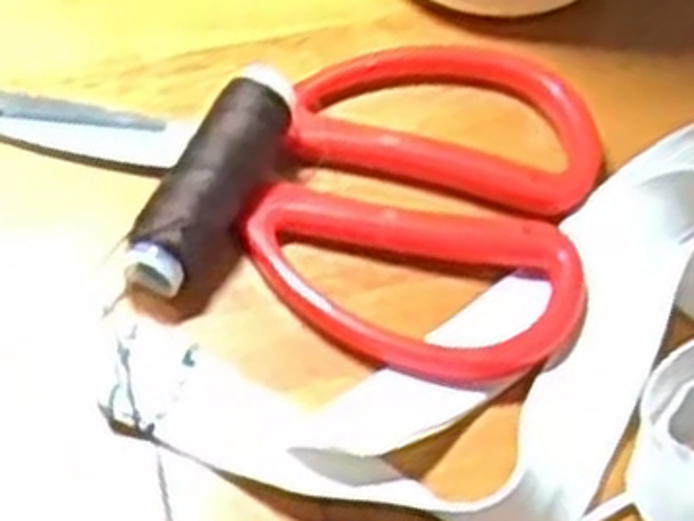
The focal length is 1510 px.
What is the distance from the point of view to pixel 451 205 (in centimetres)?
38.0

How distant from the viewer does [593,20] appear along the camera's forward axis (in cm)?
42.8

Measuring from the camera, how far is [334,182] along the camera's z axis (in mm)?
385

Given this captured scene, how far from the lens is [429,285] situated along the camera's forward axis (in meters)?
0.375

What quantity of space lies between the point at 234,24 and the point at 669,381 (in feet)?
0.500

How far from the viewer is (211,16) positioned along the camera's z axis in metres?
0.414

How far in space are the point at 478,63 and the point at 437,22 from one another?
2.2cm

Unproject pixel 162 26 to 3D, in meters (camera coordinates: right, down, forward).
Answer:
(-0.050, -0.063, 0.409)

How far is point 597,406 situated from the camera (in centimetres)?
35.8

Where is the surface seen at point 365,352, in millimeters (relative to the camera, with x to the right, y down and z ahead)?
(4, 22, 361)

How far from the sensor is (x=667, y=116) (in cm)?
41.5

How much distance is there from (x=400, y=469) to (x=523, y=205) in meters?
0.078

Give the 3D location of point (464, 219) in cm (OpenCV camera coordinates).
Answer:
(2.8, -1.0, 37.8)

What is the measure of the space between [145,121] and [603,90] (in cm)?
12.5

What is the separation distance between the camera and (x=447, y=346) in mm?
358

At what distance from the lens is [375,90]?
39.7 cm
